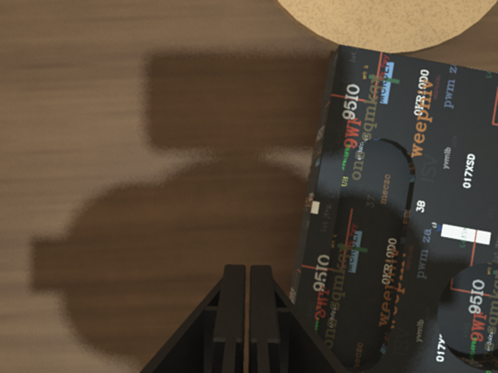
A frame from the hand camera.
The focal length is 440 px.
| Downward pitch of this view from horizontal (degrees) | 87 |
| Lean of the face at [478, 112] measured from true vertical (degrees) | 90 |
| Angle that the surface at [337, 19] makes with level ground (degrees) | 0 |
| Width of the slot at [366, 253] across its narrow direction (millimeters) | 23 |
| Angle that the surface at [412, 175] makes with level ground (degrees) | 83 |
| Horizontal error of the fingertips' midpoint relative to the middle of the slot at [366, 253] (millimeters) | 39 |
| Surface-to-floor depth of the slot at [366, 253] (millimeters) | 4 |
